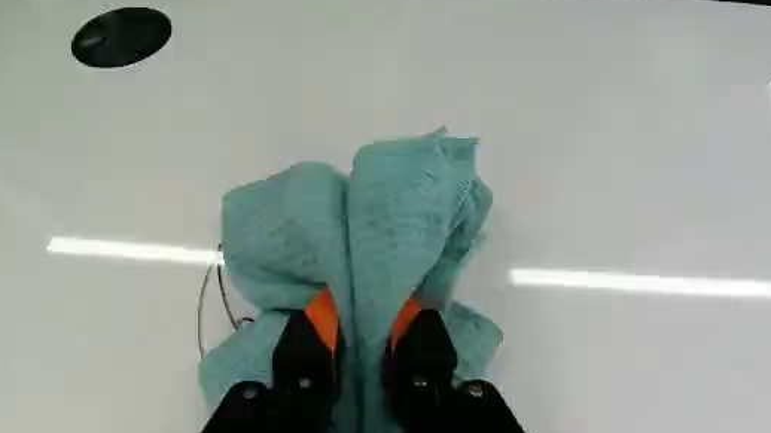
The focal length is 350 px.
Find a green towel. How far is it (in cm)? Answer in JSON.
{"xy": [384, 234], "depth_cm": 16.3}
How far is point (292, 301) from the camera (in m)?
0.181
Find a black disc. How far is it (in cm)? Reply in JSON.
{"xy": [127, 34], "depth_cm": 32.0}
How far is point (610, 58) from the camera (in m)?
0.312
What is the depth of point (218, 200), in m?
0.239
